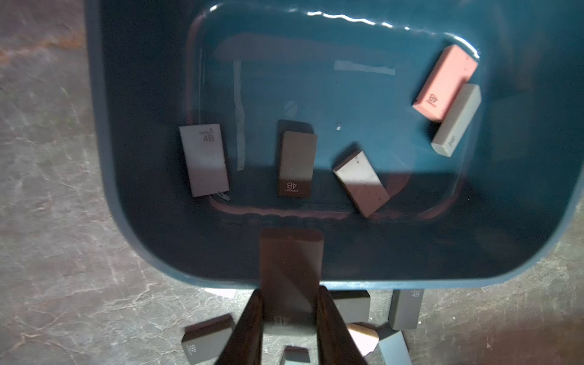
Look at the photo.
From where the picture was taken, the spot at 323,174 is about 161 mm away.
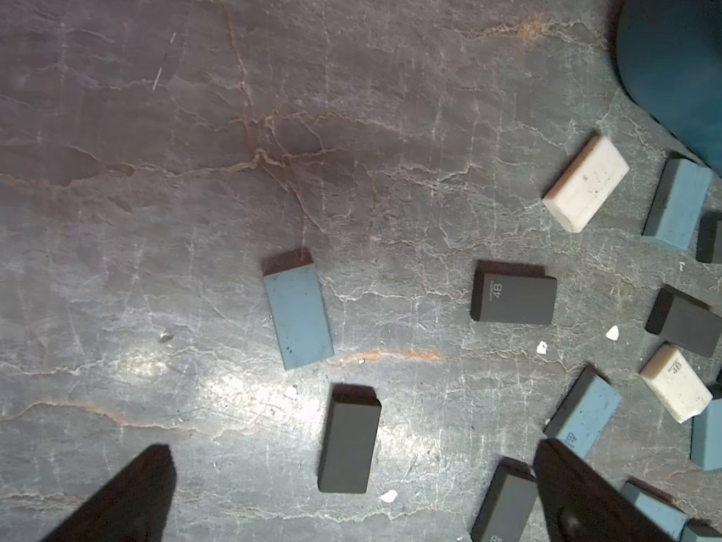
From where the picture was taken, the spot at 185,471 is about 183 mm away.
